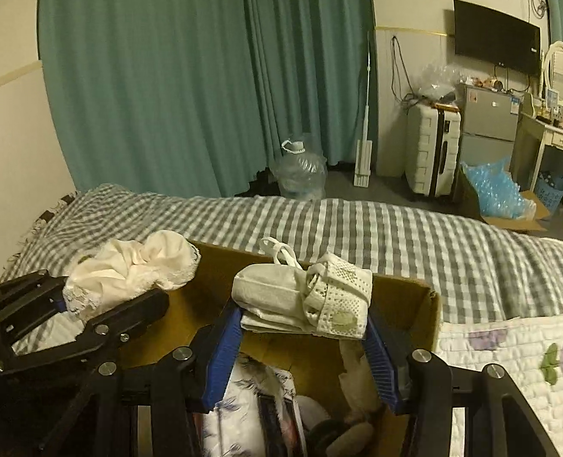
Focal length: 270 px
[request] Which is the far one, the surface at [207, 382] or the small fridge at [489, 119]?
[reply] small fridge at [489, 119]
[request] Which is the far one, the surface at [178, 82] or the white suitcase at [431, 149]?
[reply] white suitcase at [431, 149]
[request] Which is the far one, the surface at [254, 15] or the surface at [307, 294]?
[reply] surface at [254, 15]
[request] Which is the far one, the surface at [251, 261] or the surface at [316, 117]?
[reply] surface at [316, 117]
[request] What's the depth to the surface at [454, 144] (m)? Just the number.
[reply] 1.220
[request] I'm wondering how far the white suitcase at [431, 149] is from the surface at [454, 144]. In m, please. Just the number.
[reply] 0.142
